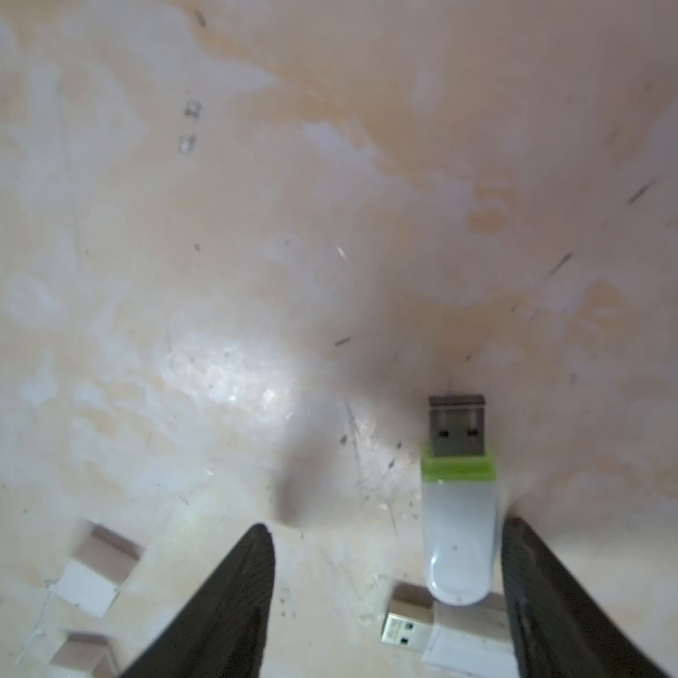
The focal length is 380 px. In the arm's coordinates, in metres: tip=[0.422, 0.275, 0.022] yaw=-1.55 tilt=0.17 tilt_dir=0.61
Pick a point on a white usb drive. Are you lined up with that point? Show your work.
White usb drive: pixel (459, 527)
Spot straight below the gripper: (389, 527)
Gap right in the picture ≈ 0.017 m
Gap up in the picture ≈ 0.008 m
Picture right, in the arm's axes = (cos(yaw), sin(yaw)) = (cos(-1.55), sin(-1.55)) = (0.021, -1.000)
Picture up, in the arm's axes = (-sin(yaw), cos(yaw)) = (1.000, 0.021)
Move = gap right × picture right + gap up × picture up = 0.017 × (0.021, -1.000) + 0.008 × (1.000, 0.021) = (0.008, -0.017) m
New position = tip + move = (0.422, 0.275) + (0.008, -0.017) = (0.430, 0.258) m
Length of the move = √(0.008² + (-0.017)²) = 0.019 m
Lined up (within 0.02 m)? 0.019 < 0.02, so yes
